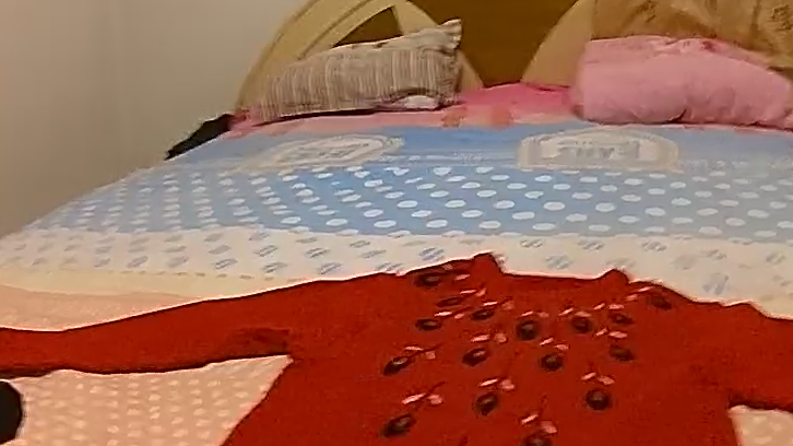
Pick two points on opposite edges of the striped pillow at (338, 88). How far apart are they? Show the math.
True span ≈ 64.9 cm
Endpoints: (249, 109), (459, 61)
Span in the image = √((459 - 249)² + (109 - 61)²) = 215 px
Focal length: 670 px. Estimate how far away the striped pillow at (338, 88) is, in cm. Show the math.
Distance from the camera = focal length × true span / span in the image = 670 × 64.9 / 215 = 202.2 cm
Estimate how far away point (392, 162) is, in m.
1.268
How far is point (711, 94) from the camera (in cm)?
148.3
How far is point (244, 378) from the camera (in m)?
0.556
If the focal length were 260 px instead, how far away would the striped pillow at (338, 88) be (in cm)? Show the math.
Distance from the camera = focal length × true span / span in the image = 260 × 64.9 / 215 = 78.5 cm
